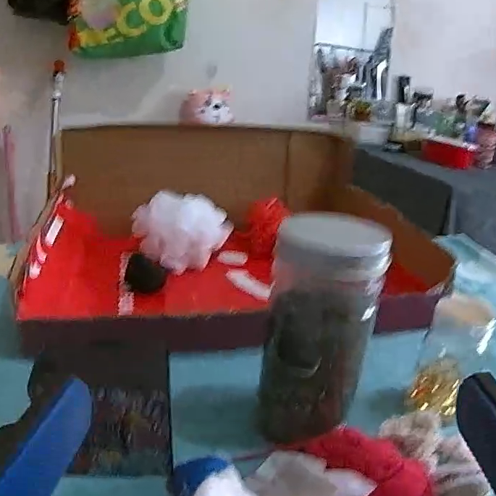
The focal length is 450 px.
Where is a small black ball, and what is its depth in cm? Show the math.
Position in the image: (144, 272)
Edge pixels: (125, 265), (162, 288)
Size in pixels = sqrt((162 - 125)^2 + (288 - 265)^2) = 44 px
Physical size: about 4.0 cm
Depth = focal length * physical size / size in pixels = 450 * 4.0 / 44 = 40.9 cm
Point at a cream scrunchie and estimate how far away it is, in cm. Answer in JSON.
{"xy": [423, 435], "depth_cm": 22.3}
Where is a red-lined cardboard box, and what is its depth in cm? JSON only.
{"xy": [227, 319], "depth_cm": 31.1}
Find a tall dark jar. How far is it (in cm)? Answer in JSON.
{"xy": [321, 319], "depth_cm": 21.1}
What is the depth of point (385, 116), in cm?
145.8
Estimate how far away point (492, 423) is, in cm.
8.4
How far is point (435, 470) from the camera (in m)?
0.20
